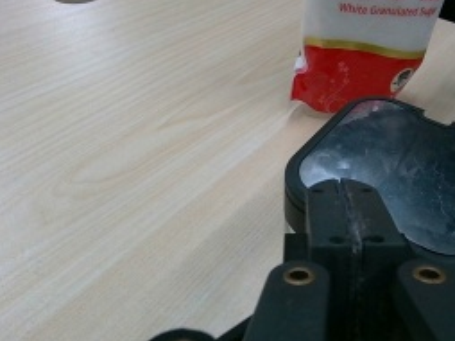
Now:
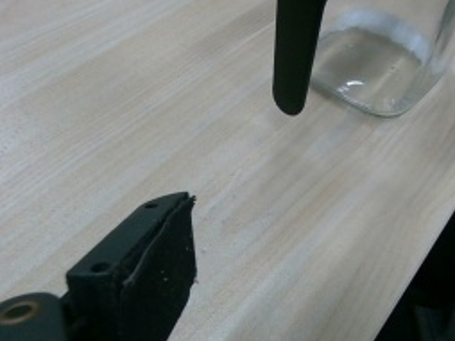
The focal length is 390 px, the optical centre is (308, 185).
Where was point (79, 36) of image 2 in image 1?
[60, 266]
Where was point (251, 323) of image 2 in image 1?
out of view
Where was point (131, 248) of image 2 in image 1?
on the gripper
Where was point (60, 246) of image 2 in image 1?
out of view
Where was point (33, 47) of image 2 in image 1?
[8, 286]
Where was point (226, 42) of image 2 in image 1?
[217, 265]
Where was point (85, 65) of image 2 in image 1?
[65, 308]
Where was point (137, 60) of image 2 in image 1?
[122, 296]
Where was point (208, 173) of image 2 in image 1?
out of view
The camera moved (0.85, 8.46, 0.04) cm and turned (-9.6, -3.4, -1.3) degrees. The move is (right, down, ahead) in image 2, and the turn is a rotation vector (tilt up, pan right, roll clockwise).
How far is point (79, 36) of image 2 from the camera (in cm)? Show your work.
Match in image 1: (60, 266)
Lens distortion: small
Corrected for the turn = (60, 266) rotated by (9.6, 3.4, 1.3) degrees = (95, 193)
Disparity in y = 193 − 36 = 157 px
Pixels from centre = 193 − 185 = 8 px
Depth = (focal length × move down − pixels from centre × move ahead) ÷ disparity = (390 × 8.46 − 8 × 0.04) ÷ 157 = (3299.4 − 0.32) ÷ 157 = 3299.08 ÷ 157 = 21.0 cm
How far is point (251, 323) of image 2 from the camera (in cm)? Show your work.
Match in image 1: out of view, so can't triangulate
Depth ≈ 13.2 cm
